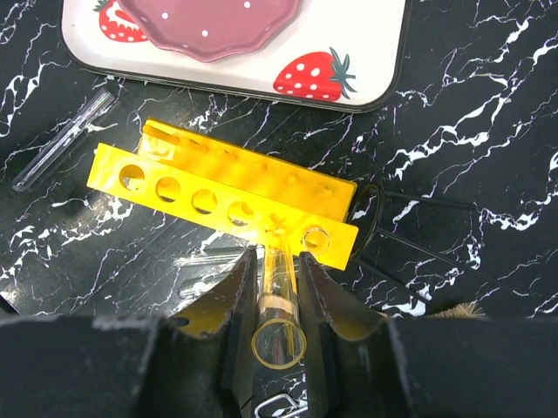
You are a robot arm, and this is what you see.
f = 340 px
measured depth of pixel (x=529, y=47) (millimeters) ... 360
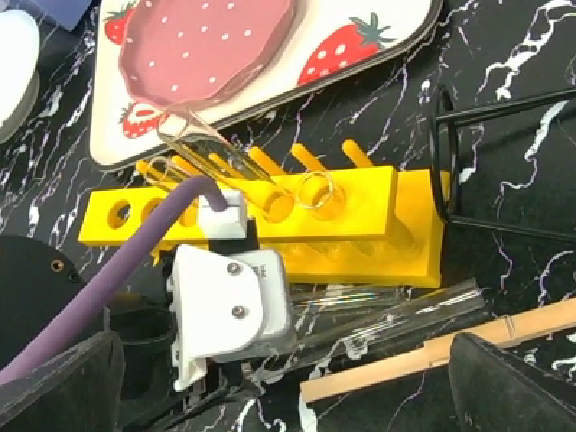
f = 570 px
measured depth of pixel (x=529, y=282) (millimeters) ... 328
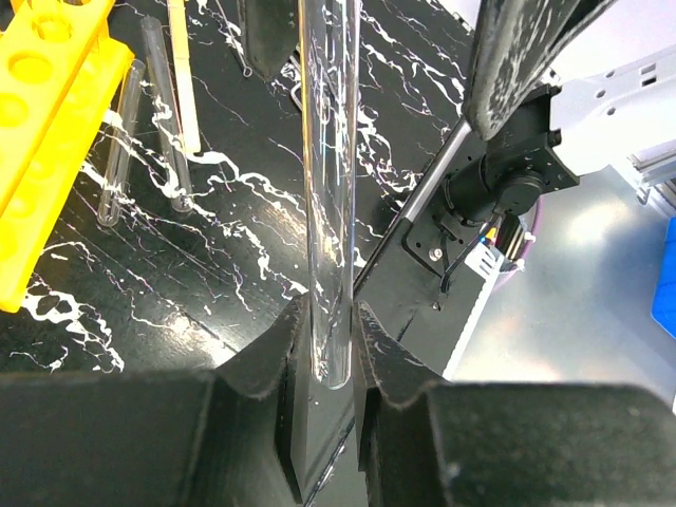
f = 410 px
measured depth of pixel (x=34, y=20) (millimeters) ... 248
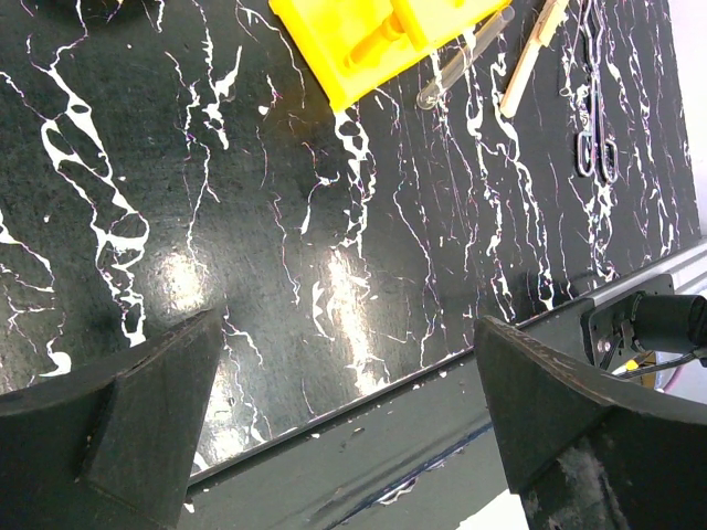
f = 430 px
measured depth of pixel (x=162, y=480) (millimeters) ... 102
